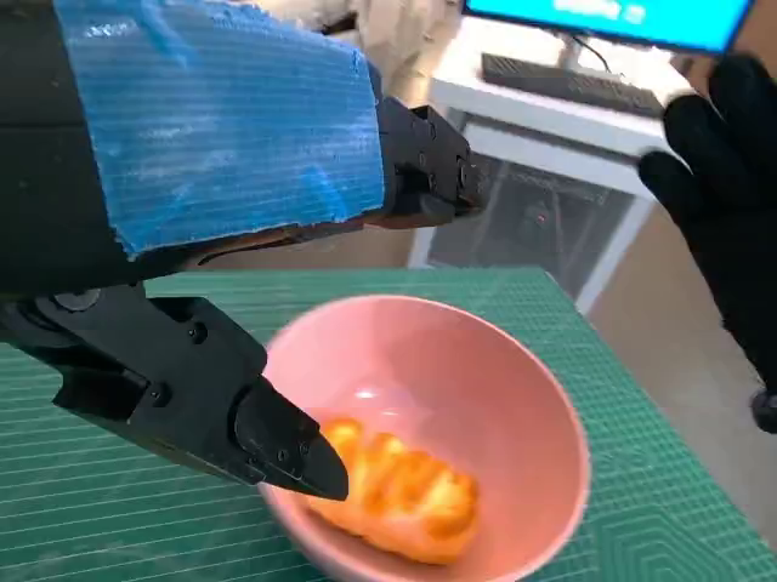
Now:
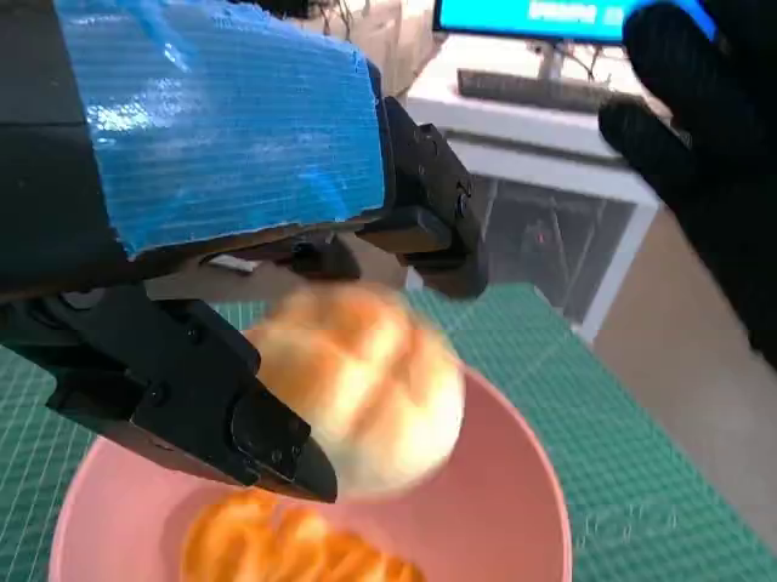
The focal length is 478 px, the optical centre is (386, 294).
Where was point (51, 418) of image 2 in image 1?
hidden
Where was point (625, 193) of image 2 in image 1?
[627, 186]
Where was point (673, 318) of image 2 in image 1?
[658, 303]
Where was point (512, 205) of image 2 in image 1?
[520, 187]
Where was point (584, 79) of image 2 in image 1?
[600, 70]
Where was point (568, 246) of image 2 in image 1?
[569, 230]
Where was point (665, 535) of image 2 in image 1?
[644, 473]
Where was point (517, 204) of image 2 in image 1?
[525, 186]
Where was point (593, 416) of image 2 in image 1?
[593, 382]
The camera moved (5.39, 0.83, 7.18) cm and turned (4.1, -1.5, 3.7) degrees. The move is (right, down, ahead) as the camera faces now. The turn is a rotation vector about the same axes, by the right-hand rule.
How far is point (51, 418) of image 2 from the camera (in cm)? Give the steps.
In image 1: hidden, so can't triangulate
Estimated depth ≈ 30.9 cm
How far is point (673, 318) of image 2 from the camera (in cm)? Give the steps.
In image 1: (658, 303)
Lens distortion: small
With the camera's turn undone = (658, 303) rotated by (-4.1, 1.5, -3.7) degrees = (677, 319)
Parallax in x = 677 − 673 = 4 px, too small to triangulate
Estimated depth ≈ 165.0 cm
